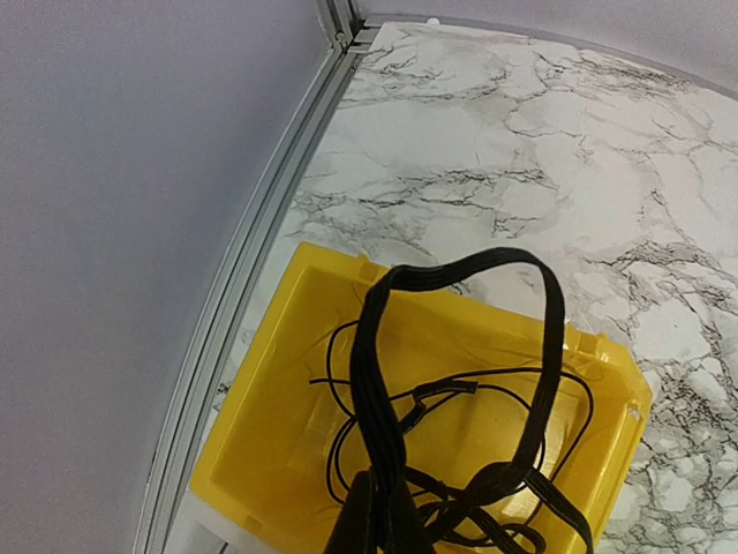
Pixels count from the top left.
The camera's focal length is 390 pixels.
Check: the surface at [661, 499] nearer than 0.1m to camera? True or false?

false

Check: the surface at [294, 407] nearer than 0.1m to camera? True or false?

false

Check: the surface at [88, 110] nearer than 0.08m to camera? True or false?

false

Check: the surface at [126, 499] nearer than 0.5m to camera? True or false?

true

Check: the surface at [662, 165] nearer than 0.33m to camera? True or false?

true

